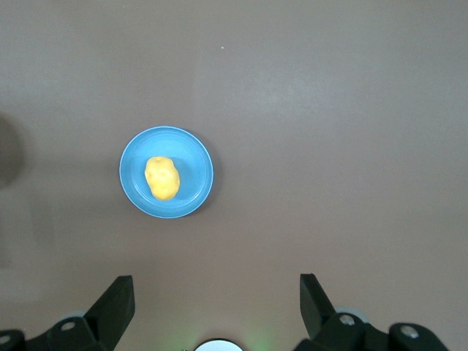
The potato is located 423 millimeters from the end effector's fingertips.
